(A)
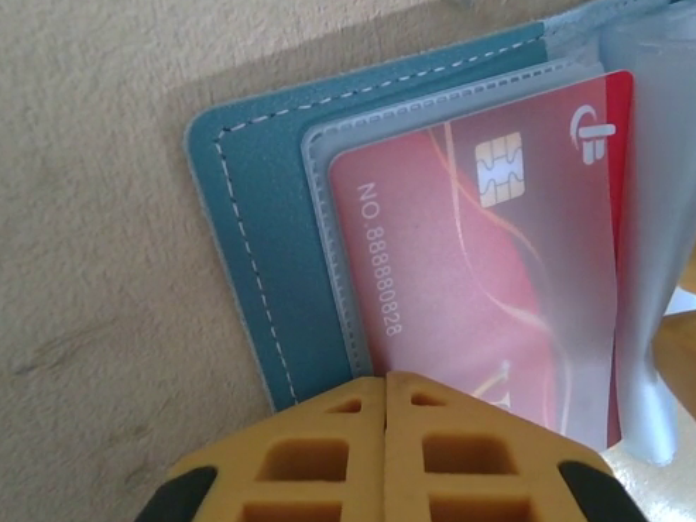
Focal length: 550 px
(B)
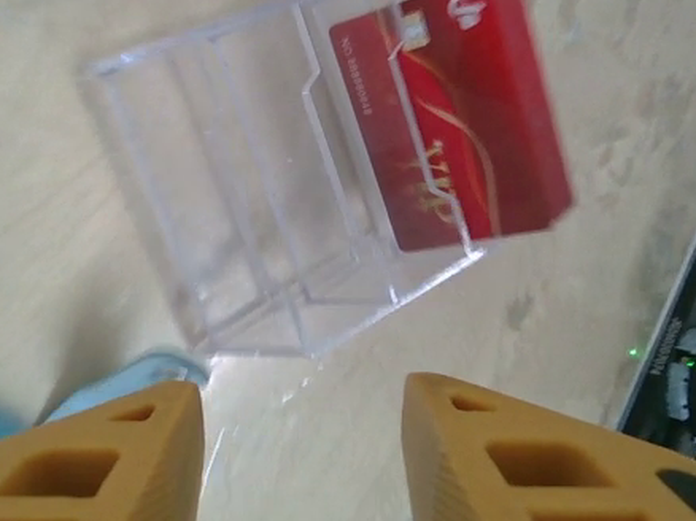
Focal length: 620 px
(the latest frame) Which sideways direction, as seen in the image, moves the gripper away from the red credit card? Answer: left
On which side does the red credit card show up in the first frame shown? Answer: right
